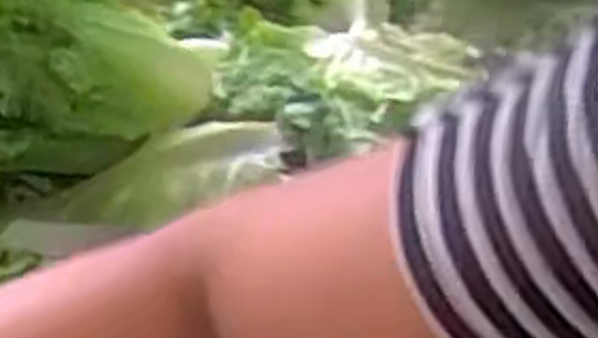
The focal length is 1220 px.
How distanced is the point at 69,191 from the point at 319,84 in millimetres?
165

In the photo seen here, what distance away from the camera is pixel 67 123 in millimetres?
657

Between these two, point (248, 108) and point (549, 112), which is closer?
point (549, 112)

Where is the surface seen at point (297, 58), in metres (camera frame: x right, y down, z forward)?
(-0.001, -0.069, 0.761)

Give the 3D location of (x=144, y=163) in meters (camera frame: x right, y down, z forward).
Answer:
(-0.086, -0.003, 0.671)

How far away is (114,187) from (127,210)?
0.070 ft

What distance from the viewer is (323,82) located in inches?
28.88

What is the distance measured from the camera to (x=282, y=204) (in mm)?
358

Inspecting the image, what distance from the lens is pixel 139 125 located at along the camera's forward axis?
68.2cm

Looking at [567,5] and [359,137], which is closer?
[359,137]

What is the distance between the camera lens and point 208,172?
0.675 metres

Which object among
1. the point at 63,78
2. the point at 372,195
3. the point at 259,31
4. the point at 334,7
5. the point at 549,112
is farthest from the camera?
the point at 334,7

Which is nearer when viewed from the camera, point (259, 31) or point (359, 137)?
point (359, 137)

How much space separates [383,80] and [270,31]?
0.097 meters

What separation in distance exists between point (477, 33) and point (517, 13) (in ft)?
0.111

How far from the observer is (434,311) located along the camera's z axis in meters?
0.295

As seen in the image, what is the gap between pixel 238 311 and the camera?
352 millimetres

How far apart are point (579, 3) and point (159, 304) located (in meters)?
0.652

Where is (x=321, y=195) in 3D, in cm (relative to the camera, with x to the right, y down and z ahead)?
(0.6, 0.8, 35.4)

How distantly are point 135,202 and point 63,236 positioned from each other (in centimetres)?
4.7

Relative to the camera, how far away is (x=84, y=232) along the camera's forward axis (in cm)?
63.2

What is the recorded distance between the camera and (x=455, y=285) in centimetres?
29.2

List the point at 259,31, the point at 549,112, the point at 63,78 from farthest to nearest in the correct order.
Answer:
the point at 259,31
the point at 63,78
the point at 549,112
